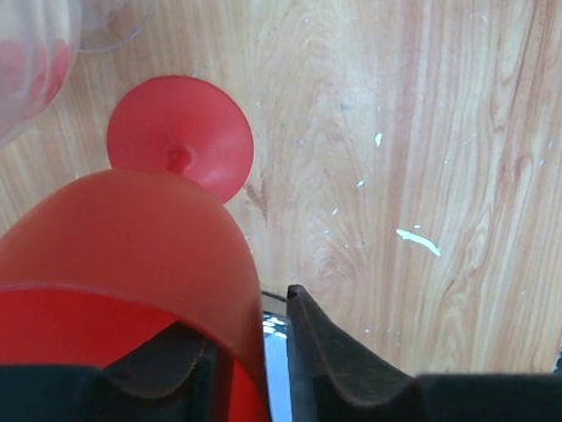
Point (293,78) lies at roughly 23 centimeters from the camera.
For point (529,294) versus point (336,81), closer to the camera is point (336,81).
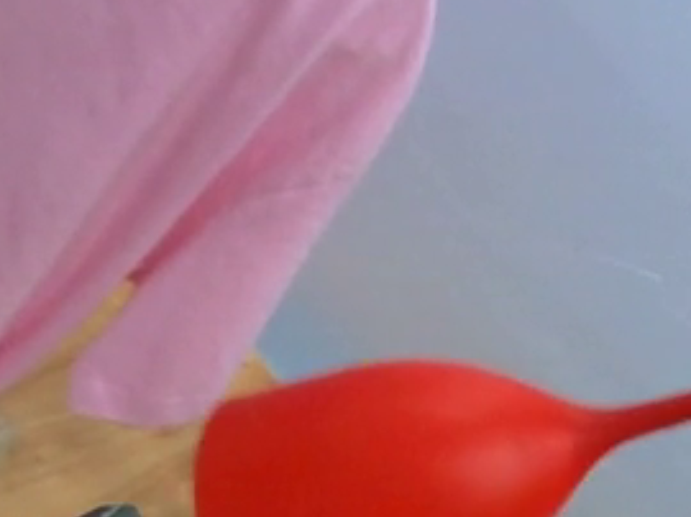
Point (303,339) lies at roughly 101 centimeters from the camera.
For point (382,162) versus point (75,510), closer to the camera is point (75,510).
